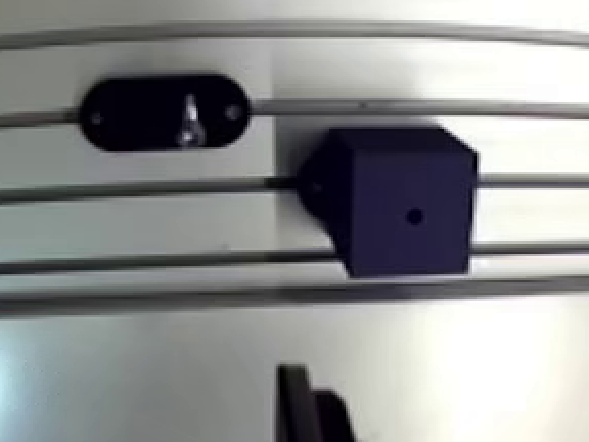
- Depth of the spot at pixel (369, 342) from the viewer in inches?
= 21.3
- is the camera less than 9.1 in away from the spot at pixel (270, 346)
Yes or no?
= no
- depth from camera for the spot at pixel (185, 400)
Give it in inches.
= 21.1
